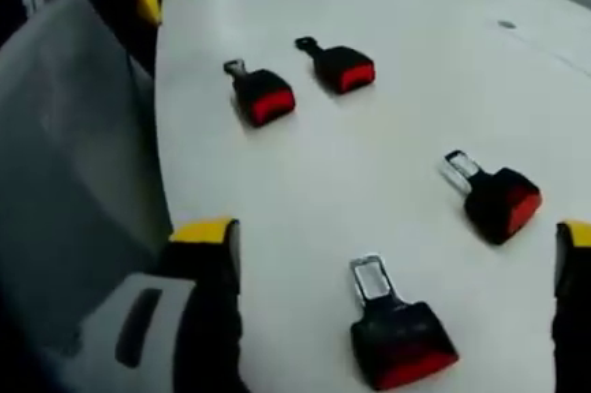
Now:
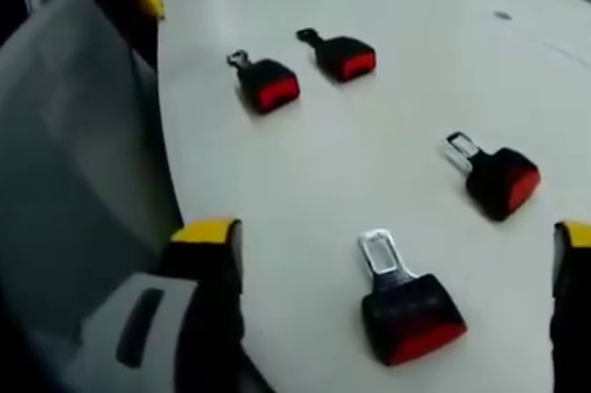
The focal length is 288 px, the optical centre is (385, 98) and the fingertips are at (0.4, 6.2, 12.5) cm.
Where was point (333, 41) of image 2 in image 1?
[332, 51]
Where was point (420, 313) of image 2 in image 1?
[411, 338]
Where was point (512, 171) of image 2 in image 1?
[512, 193]
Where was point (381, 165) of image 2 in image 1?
[377, 184]
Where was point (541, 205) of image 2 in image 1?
[541, 227]
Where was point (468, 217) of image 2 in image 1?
[466, 241]
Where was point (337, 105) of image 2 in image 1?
[335, 118]
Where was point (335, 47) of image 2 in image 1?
[333, 57]
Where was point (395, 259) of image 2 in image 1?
[387, 284]
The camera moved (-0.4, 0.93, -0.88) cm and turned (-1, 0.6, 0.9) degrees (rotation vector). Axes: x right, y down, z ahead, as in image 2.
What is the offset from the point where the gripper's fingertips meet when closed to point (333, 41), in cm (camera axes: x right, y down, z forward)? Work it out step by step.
In image 1: (332, 51)
Lens distortion: small
With the camera's turn undone = (332, 51) rotated by (1, -0.6, -0.9) degrees = (328, 47)
Parallax in y = 47 - 41 = 6 px, too small to triangulate
Depth by eye ≈ 34.5 cm
Right of the camera ≈ -6.3 cm
Down from the camera ≈ -7.0 cm
From the fingertips = (right, down, depth) - fingertips = (-6.3, -7.0, 34.5) - (0.4, 6.2, 12.5) = (-6.7, -13.2, 22.0) cm
Between the fingers? no
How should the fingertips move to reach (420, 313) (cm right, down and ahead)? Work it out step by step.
In image 1: (411, 338)
Lens distortion: too large to triangulate
Depth by eye ≈ 11.9 cm
Right of the camera ≈ 1.8 cm
Down from the camera ≈ 11.2 cm
From the fingertips = (right, down, depth) - fingertips = (1.8, 11.2, 11.9) - (0.4, 6.2, 12.5) = (1.4, 5.0, -0.6) cm
Between the fingers? no
